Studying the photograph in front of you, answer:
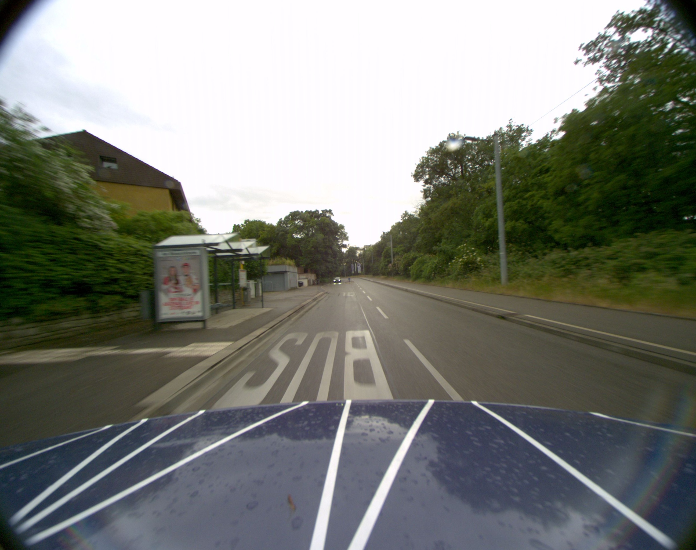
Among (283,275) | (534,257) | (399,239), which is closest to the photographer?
(534,257)

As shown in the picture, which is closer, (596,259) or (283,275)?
(596,259)

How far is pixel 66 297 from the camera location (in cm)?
642

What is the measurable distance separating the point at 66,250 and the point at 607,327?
1355cm

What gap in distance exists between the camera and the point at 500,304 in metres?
10.3

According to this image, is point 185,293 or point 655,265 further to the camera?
point 655,265

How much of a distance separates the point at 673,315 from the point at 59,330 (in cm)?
1539

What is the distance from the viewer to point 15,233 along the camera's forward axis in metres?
5.27

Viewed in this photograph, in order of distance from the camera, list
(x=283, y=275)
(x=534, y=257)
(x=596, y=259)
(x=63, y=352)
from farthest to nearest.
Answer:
(x=283, y=275), (x=534, y=257), (x=596, y=259), (x=63, y=352)

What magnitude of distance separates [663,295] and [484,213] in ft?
51.0

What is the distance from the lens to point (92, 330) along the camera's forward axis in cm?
694

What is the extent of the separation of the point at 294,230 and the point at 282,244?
30.5ft

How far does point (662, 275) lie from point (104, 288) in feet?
56.2

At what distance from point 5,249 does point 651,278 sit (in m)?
17.0

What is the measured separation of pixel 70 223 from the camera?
7548mm

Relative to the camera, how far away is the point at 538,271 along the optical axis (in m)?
11.9

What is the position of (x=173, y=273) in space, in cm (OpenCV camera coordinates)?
(-485, -11, 673)

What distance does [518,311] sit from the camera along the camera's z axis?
872 centimetres

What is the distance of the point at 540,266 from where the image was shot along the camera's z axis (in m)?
13.3

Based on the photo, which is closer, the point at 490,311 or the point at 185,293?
the point at 185,293

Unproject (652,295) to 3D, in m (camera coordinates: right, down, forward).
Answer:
(8.71, 0.50, 7.03)

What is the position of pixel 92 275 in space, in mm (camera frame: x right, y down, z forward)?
(-7150, -49, 6809)

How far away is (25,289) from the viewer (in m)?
5.35
